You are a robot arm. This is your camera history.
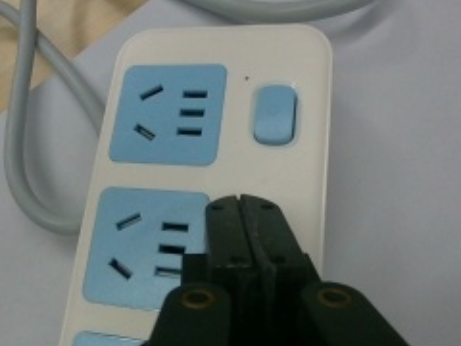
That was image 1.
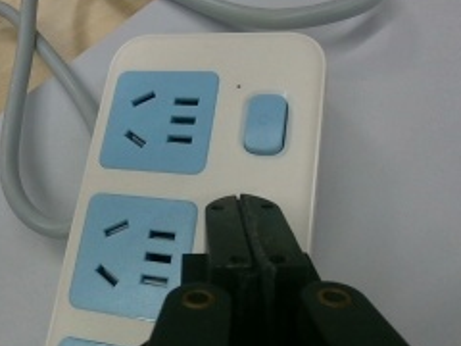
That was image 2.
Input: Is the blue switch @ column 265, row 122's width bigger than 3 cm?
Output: no
